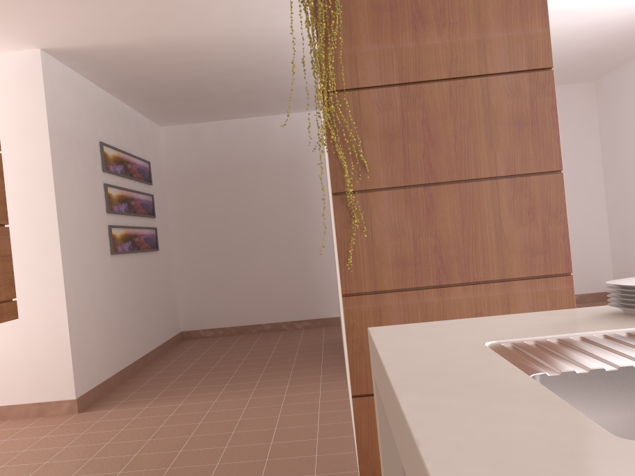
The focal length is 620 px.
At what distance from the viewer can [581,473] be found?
22.2 inches

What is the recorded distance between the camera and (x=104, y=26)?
12.8 feet

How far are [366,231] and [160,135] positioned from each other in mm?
5229

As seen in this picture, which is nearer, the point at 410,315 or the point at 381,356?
the point at 381,356

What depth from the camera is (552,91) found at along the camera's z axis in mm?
2405

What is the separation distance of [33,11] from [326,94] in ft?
7.23

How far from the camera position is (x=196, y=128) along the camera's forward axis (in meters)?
7.17

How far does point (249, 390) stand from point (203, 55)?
2.52 m

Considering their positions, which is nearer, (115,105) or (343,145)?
(343,145)

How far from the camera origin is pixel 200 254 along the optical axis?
7.17 meters

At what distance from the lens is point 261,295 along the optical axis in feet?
23.5

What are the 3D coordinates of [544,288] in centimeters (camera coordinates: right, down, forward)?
(88, 20, 241)

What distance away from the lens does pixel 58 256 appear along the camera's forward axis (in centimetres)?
418

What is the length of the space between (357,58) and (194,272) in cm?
513

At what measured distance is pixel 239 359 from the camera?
559 centimetres

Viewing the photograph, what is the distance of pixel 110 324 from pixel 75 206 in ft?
3.44

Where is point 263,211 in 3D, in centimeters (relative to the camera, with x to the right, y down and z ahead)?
(-62, -31, 715)

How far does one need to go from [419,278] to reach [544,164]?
655mm

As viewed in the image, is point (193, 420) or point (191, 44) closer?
point (193, 420)

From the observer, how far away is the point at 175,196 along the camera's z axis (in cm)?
717

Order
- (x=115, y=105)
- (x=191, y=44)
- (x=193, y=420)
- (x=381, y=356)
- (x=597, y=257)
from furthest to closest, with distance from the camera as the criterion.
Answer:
1. (x=597, y=257)
2. (x=115, y=105)
3. (x=191, y=44)
4. (x=193, y=420)
5. (x=381, y=356)

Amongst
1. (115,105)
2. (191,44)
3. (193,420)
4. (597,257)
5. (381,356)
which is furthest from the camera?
(597,257)

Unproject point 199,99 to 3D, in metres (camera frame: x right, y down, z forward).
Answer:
(-1.15, -1.36, 6.03)
